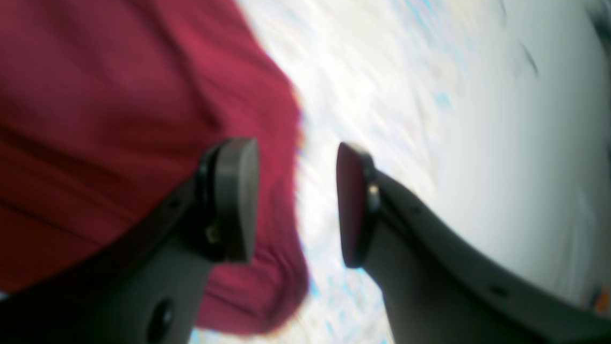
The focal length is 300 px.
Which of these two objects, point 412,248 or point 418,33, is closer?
point 412,248

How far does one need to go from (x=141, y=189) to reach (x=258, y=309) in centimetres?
11.9

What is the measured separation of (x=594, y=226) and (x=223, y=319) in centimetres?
86.8

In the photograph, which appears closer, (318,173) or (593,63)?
(318,173)

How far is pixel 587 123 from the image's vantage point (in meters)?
0.611

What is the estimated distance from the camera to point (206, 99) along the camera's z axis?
0.596 ft

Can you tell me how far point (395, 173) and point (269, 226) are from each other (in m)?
0.142

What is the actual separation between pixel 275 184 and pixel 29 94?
144 millimetres

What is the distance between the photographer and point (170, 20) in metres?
0.171

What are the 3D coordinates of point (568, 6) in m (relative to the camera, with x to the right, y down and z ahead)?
(0.437, -0.275, 0.511)

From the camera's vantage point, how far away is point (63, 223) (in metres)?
0.147

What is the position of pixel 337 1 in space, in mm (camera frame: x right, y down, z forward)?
(25, -136, 240)

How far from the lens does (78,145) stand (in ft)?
0.491

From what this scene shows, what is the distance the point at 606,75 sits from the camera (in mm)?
664

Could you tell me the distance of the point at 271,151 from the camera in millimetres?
209

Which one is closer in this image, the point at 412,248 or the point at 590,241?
the point at 412,248

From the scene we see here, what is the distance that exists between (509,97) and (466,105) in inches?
4.25

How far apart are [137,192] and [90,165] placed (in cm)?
2.7

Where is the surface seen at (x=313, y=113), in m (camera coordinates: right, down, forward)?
(0.005, -0.045, 0.232)

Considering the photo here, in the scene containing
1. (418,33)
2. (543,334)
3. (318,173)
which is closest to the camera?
(543,334)

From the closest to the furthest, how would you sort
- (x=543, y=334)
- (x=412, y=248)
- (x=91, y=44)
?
(x=543, y=334) < (x=412, y=248) < (x=91, y=44)

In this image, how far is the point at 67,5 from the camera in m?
0.144

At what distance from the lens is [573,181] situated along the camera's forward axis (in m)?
0.590
